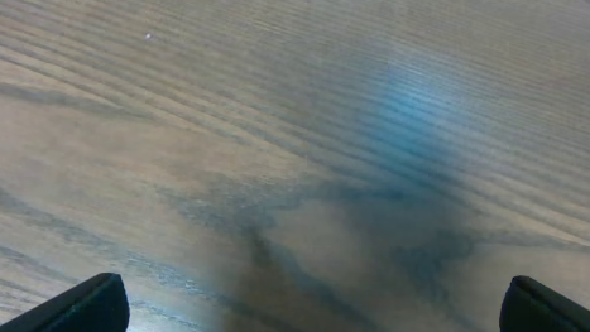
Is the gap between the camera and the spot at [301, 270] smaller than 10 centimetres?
Nope
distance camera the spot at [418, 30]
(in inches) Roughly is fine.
It's roughly 10 inches from the lens.
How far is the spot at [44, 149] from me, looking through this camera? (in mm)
210 millimetres, roughly.
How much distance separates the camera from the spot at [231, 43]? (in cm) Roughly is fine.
24 centimetres or so.
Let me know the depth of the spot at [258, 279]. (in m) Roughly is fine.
Close to 0.19 metres.
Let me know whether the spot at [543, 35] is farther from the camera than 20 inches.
Nope
